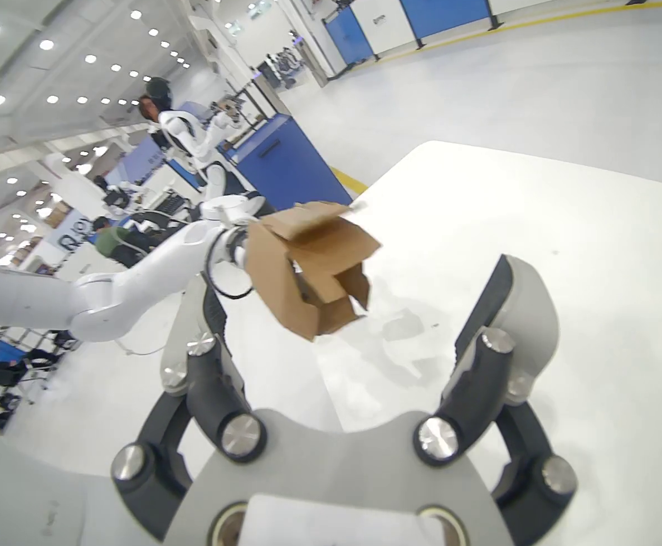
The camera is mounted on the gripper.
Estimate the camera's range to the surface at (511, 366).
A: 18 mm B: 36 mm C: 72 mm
C: 72 mm

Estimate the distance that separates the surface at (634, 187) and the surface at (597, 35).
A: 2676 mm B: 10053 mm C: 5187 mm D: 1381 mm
A: 2676 mm

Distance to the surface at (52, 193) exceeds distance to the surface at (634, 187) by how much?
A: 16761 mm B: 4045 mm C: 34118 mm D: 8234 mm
B: 4045 mm

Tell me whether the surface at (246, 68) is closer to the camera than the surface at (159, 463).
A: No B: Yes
A: No

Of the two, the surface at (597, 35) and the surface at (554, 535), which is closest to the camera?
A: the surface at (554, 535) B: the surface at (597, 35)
A: the surface at (554, 535)

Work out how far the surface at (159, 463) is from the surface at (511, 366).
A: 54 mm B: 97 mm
B: 97 mm

